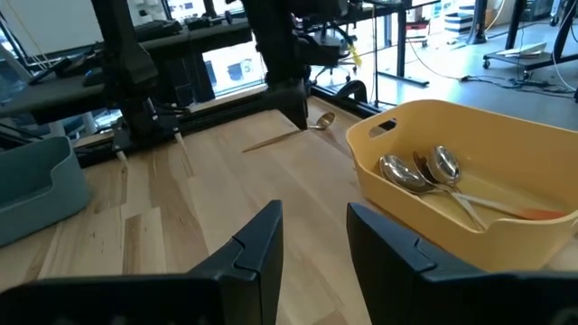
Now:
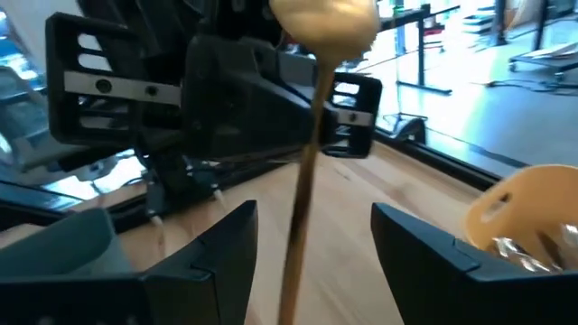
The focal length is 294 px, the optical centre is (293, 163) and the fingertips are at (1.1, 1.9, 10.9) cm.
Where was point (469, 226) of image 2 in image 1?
[352, 140]
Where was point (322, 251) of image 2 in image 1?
[258, 176]
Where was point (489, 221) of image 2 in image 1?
[374, 140]
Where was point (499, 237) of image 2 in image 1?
[386, 155]
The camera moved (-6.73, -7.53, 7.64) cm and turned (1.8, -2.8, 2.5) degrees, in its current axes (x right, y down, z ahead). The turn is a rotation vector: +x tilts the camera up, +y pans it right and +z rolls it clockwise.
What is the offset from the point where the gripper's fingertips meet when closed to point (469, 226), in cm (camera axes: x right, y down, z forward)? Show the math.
Same point in image 1: (352, 140)
Lens distortion: small
Without the rotation = (352, 140) rotated by (-1.8, 2.8, -2.5) degrees = (366, 146)
Shift in x = 366 - 469 = -103 px
Pixels from centre = 366 - 293 = 73 px
Depth = (focal length × move right - pixels from centre × move ahead) / shift = (294 × (-6.73) - 73 × 7.64) / (-103) = (-1978.62 - 557.72) / (-103) = -2536.34 / (-103) = 24.6 cm
Right of the camera ≈ 14.8 cm
Down from the camera ≈ 5.4 cm
From the fingertips = (right, down, depth) - fingertips = (14.8, 5.4, 24.6) - (1.1, 1.9, 10.9) = (13.7, 3.5, 13.7) cm
Between the fingers? no
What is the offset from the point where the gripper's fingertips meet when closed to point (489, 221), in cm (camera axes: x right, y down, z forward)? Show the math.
Same point in image 1: (374, 140)
Lens distortion: small
Without the rotation = (374, 140) rotated by (-1.8, 2.8, -2.5) degrees = (389, 145)
Shift in x = 389 - 489 = -100 px
Pixels from centre = 389 - 293 = 96 px
Depth = (focal length × move right - pixels from centre × move ahead) / shift = (294 × (-6.73) - 96 × 7.64) / (-100) = (-1978.62 - 733.44) / (-100) = -2712.06 / (-100) = 27.1 cm
Right of the camera ≈ 18.3 cm
Down from the camera ≈ 5.5 cm
From the fingertips = (right, down, depth) - fingertips = (18.3, 5.5, 27.1) - (1.1, 1.9, 10.9) = (17.2, 3.6, 16.2) cm
Between the fingers? no
